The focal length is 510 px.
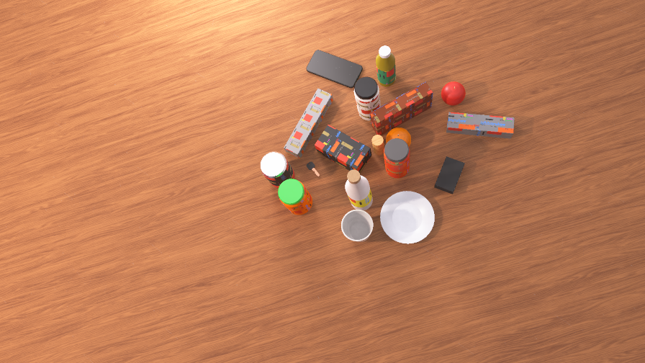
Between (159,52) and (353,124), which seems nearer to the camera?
(353,124)

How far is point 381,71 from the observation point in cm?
139.8

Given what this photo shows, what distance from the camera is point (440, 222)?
4.417ft

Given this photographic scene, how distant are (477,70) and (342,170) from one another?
18.74 inches

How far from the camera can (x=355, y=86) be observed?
52.26 inches

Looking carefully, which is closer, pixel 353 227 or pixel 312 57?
pixel 353 227

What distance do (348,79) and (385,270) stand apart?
560 millimetres

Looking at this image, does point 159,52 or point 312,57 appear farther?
point 159,52

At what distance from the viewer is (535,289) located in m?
1.265

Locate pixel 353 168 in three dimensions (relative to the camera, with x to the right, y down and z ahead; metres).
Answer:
(0.084, -0.034, 1.371)

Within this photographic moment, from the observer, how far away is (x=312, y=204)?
1.408m

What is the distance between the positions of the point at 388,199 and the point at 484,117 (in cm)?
33.8

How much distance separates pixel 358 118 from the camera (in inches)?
57.64

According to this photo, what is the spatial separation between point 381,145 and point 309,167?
220 millimetres

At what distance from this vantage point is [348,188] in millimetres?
1242

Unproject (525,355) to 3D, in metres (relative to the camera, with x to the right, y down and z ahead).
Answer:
(0.486, 0.417, 1.229)

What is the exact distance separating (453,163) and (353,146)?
0.271m

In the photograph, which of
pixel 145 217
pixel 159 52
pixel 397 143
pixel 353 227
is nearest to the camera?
pixel 397 143

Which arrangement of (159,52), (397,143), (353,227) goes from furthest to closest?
(159,52), (353,227), (397,143)

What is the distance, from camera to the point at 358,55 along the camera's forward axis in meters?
1.520

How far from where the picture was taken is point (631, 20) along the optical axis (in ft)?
4.656

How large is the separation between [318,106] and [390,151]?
0.296 m

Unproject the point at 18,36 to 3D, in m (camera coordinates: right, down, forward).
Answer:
(-1.033, -0.493, 1.739)
